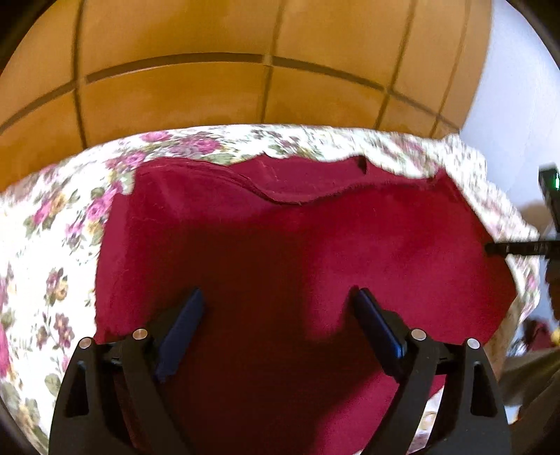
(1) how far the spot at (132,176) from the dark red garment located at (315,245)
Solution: ~21.2 cm.
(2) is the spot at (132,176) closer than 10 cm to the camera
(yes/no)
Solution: No.
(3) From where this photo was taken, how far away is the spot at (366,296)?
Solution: ~10.1 cm.
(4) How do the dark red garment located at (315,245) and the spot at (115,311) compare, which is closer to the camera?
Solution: The spot at (115,311).
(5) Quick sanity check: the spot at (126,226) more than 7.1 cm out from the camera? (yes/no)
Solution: Yes.
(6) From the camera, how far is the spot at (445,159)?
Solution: ~56.3 cm.
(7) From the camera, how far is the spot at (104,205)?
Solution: ~16.6 cm.
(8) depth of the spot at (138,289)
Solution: ~10.0 cm.
